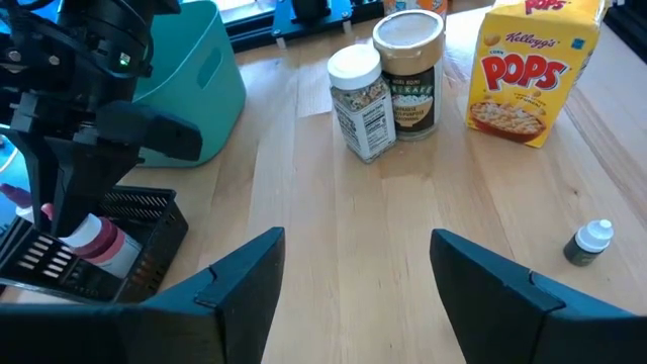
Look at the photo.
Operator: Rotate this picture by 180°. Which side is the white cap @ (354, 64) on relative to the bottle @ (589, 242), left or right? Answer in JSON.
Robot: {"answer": "right"}
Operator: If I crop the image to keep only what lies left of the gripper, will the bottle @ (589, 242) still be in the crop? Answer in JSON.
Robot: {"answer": "no"}
